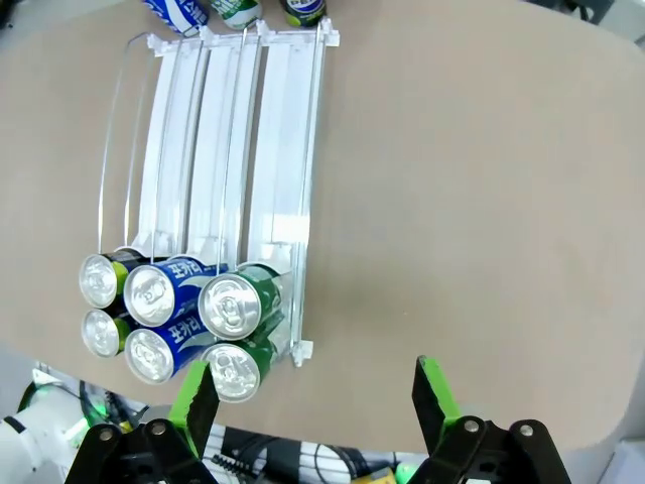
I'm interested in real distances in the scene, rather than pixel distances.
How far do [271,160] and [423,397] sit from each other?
327 millimetres

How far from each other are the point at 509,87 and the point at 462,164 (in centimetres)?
11.9

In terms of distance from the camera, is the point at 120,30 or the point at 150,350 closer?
the point at 150,350

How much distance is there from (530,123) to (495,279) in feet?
0.621

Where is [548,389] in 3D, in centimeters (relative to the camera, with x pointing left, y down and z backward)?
(-28.7, 17.7, -38.2)

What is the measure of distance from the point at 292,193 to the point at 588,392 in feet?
1.532

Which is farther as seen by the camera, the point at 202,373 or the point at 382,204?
the point at 382,204

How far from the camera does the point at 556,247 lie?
371 millimetres

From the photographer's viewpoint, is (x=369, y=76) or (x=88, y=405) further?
(x=88, y=405)

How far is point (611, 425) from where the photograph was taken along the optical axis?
0.373 m

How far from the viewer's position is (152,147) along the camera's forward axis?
0.409m

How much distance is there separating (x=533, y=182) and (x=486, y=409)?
0.280 m

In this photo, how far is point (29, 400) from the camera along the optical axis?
23.60 inches

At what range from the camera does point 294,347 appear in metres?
0.395

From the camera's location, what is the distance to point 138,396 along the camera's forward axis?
44.7 cm

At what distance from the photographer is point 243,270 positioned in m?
0.322

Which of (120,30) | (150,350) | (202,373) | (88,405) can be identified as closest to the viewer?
(202,373)

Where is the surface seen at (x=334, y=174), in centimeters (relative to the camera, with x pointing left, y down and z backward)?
(-1.1, -8.3, -39.2)

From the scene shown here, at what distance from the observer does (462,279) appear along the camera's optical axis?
38.6 cm

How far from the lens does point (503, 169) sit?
0.372 meters

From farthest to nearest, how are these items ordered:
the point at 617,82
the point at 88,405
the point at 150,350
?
the point at 88,405 > the point at 617,82 > the point at 150,350

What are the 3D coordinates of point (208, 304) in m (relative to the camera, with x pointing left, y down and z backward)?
(0.089, 0.041, -0.271)

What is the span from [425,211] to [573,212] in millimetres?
190
